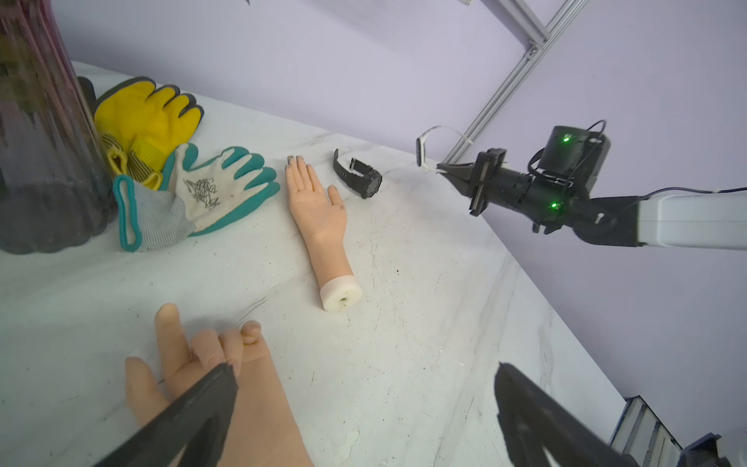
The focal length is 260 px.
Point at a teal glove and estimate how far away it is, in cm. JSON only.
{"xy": [206, 195], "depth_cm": 31.9}
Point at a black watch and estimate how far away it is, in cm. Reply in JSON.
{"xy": [367, 183], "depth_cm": 48.5}
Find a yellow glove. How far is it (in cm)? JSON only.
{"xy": [146, 119], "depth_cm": 34.2}
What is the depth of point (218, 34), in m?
0.439
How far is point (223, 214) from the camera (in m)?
0.318
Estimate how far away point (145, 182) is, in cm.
28.9
